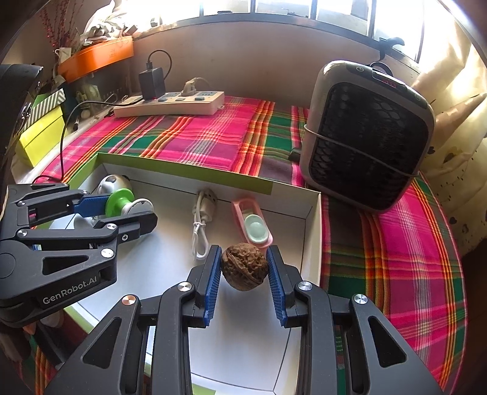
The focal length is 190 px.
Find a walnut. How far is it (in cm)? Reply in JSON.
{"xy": [244, 265], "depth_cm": 10.2}
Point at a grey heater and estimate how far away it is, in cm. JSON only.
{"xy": [369, 126], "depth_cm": 11.1}
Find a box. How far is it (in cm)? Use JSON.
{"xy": [244, 351], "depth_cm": 9.1}
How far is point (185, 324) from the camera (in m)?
0.06
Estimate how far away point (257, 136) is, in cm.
25.3
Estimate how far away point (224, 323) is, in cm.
10.3
